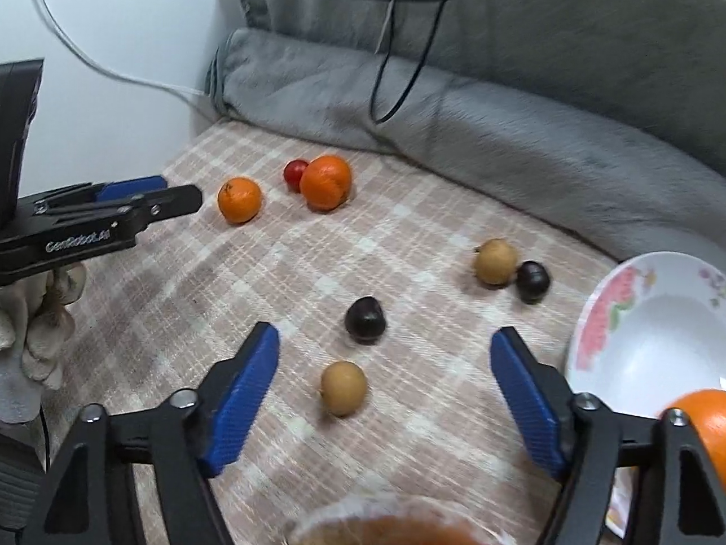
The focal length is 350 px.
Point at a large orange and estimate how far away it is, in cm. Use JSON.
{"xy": [326, 182], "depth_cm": 24.2}
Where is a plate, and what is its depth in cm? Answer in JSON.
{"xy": [665, 327], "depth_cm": 16.2}
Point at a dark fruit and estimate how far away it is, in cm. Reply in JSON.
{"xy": [364, 319], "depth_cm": 18.8}
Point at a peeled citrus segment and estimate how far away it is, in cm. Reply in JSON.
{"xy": [389, 526], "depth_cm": 11.3}
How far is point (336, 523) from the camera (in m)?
0.115
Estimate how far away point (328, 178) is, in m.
0.242
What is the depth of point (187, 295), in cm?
22.4
